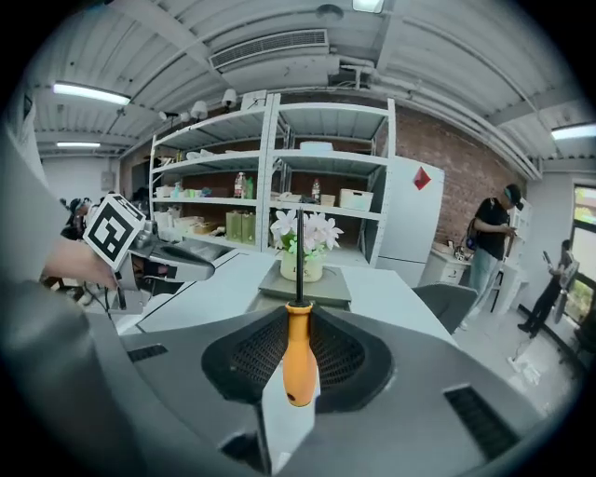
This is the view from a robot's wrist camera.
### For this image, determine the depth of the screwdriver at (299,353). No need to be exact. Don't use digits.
Ten centimetres

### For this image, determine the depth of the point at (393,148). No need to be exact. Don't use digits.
Eighty-four centimetres

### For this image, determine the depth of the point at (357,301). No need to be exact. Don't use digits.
Thirty-nine centimetres

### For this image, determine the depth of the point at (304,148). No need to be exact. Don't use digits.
Ninety-eight centimetres

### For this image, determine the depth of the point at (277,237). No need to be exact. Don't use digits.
Thirty-eight centimetres

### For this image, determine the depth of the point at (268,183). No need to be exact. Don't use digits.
One hundred twelve centimetres

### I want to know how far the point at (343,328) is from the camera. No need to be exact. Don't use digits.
Seven centimetres

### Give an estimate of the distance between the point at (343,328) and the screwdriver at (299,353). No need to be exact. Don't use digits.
Six centimetres

